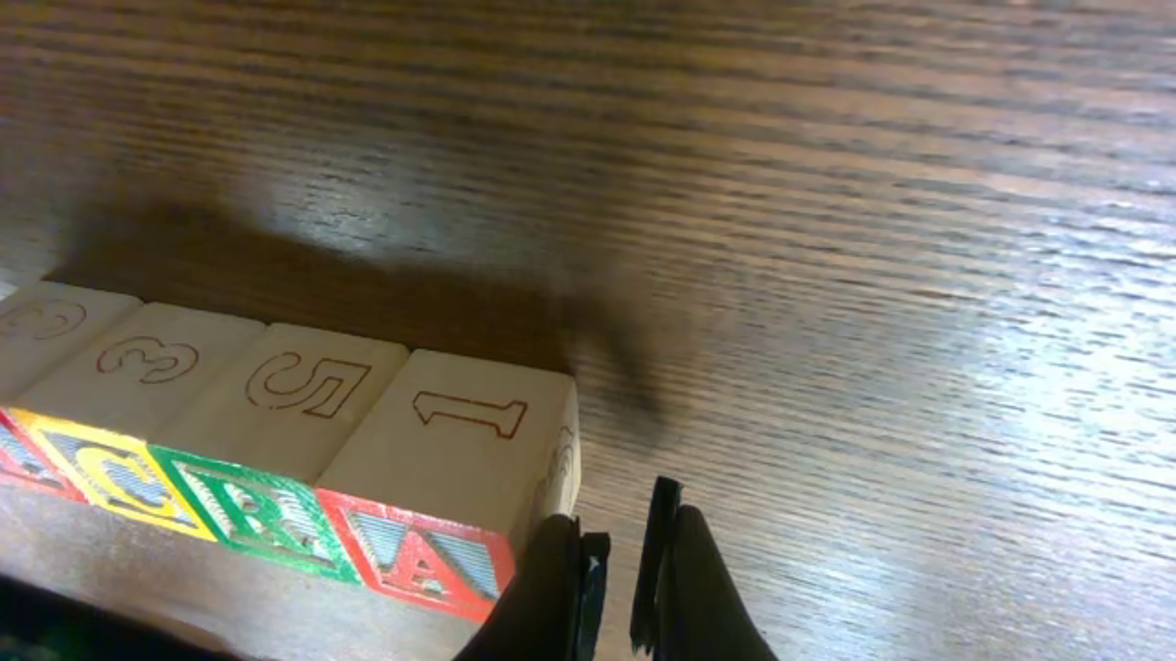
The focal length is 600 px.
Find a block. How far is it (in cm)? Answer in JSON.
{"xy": [454, 467], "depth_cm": 8.4}
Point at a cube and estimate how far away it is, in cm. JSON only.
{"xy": [96, 410], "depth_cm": 9.5}
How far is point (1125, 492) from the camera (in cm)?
8.2
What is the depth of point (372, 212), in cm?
8.9
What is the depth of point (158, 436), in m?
0.091
